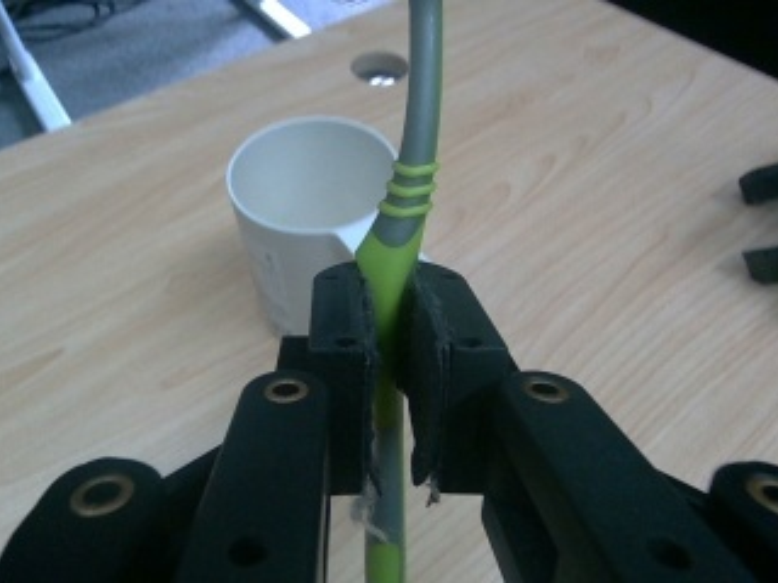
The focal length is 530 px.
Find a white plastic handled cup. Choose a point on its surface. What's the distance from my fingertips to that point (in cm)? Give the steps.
Where the fingertips would meet: at (380, 326), depth ≈ 11.4 cm
White plastic handled cup: at (312, 166), depth ≈ 26.3 cm
Forward = object depth - fingertip depth = 26.3 - 11.4 = 14.9 cm
Right of the fingertips ≈ -2.1 cm
Down from the fingertips ≈ -7.0 cm
Straight-line distance = √(forward² + right² + down²) = √(14.9² + (-2.1)² + (-7.0)²) = 16.6 cm
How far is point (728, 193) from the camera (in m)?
0.359
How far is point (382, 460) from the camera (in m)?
0.105
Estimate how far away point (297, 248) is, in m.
0.215
